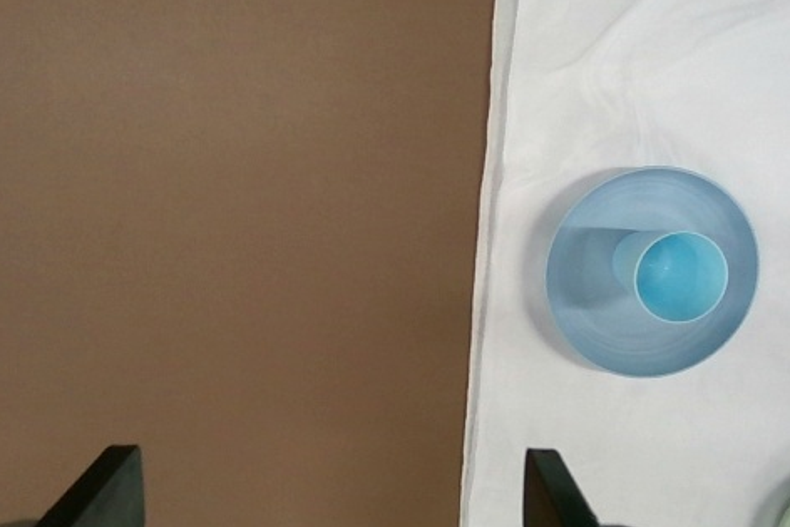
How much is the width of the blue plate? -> The real width of the blue plate is roughly 200 mm.
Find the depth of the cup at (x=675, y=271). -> The distance between the lens and the cup at (x=675, y=271) is 574 mm.
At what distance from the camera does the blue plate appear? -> Seen from the camera, the blue plate lies at a depth of 614 mm.
